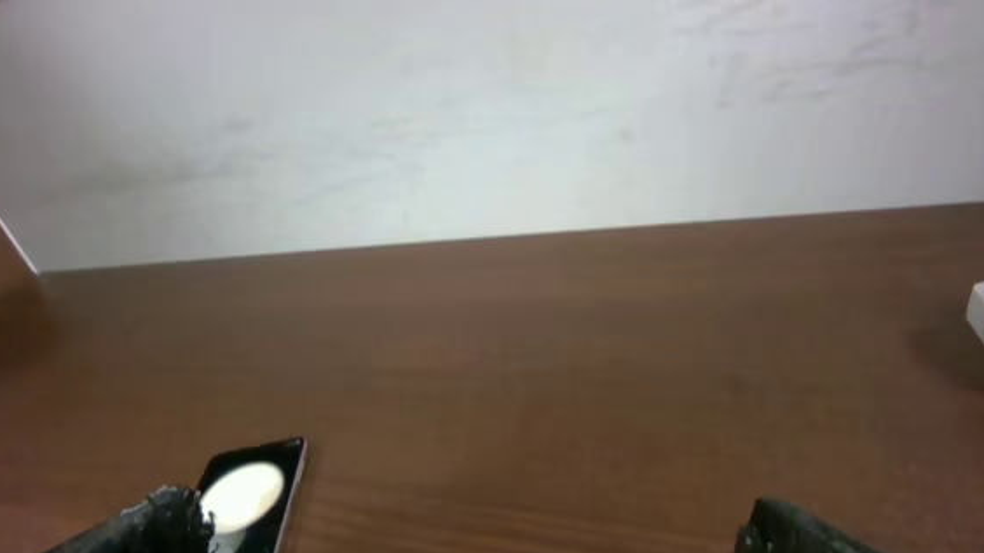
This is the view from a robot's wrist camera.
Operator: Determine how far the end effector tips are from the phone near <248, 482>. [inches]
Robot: 12.6
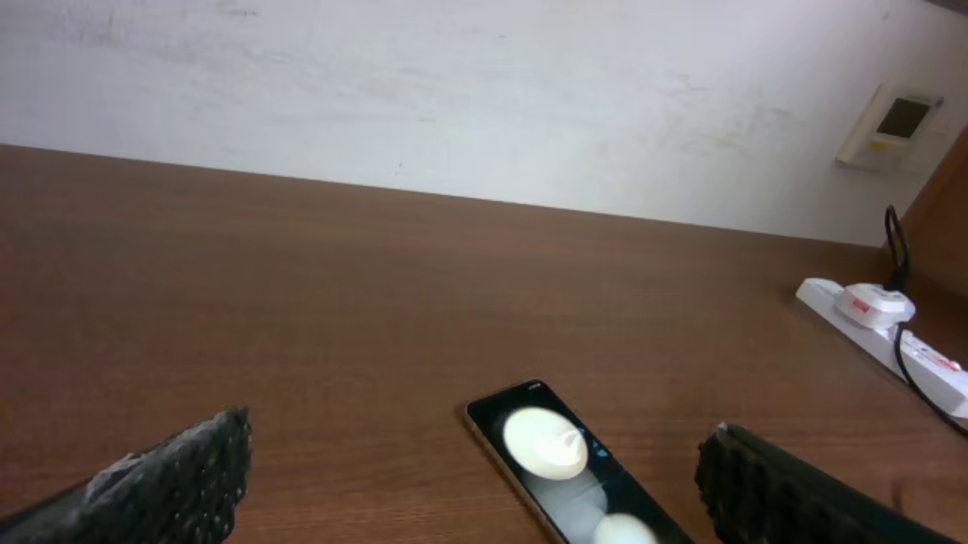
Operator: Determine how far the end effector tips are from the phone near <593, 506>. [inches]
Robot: 8.8
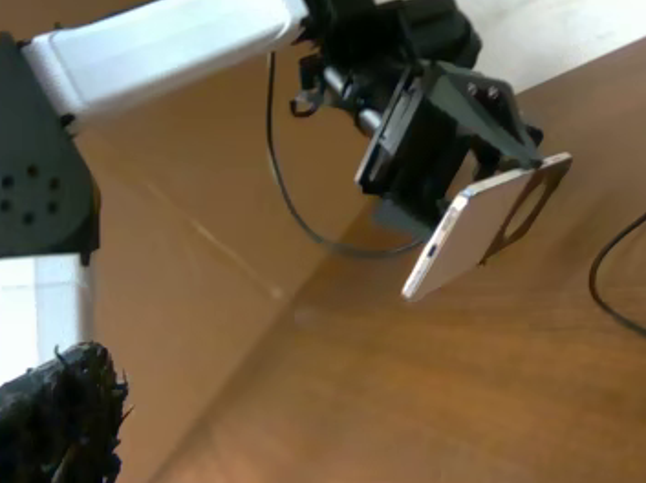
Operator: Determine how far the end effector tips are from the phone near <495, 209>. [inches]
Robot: 9.7
